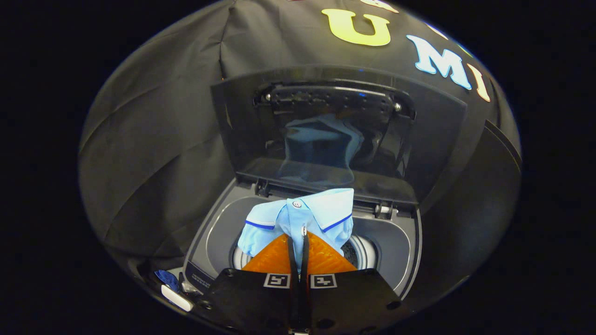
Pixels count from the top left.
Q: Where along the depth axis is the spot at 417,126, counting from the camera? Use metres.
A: 0.140m.
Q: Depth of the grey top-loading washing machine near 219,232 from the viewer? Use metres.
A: 0.219m.
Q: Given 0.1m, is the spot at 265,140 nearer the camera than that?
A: No.
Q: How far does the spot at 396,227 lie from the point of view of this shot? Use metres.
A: 0.198m.
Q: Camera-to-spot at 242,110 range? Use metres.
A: 0.194m.
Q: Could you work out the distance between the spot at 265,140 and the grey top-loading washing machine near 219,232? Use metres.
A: 0.198m.
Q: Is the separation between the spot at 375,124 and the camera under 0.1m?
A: No.
